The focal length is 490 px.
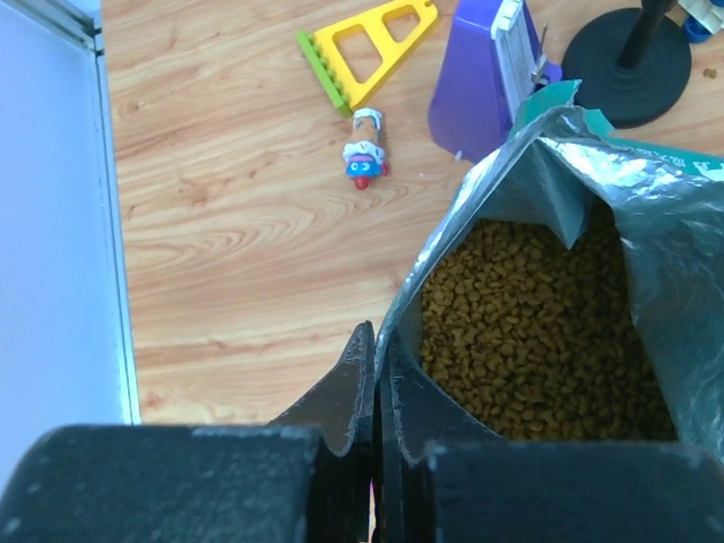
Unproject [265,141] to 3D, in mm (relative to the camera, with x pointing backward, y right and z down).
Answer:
(-542, -105, -142)

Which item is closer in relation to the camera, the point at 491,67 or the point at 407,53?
the point at 491,67

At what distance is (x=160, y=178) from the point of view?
0.577 metres

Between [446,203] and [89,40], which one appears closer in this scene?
[446,203]

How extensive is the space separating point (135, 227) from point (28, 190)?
0.112 m

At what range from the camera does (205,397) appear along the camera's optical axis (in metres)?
0.541

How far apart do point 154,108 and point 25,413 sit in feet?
1.178

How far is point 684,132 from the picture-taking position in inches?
16.69

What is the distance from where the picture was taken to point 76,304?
1.901 ft

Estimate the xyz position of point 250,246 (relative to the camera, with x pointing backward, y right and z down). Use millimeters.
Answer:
(-538, -120, -28)

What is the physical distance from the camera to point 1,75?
1.772ft

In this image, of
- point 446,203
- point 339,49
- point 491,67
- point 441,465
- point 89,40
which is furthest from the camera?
point 89,40

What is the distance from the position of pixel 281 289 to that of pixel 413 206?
164mm

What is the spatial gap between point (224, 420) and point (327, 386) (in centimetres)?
47.9

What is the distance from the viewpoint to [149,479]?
3.2 cm

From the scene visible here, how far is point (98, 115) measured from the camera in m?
0.636

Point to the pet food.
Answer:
[541,341]

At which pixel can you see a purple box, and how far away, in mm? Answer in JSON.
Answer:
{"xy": [484, 79], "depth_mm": 328}

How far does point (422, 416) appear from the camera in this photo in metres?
0.080
